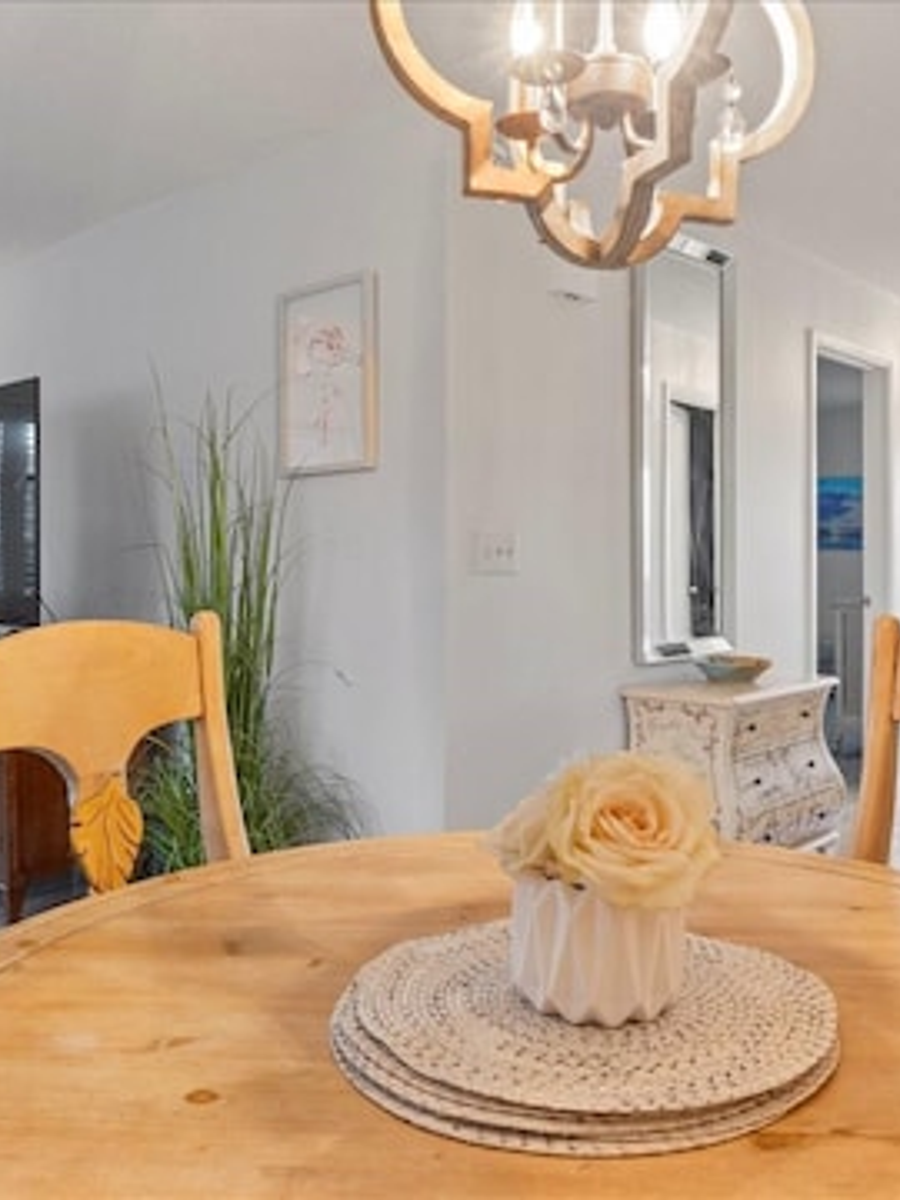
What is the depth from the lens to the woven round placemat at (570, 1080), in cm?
72.0
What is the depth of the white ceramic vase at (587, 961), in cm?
75.9
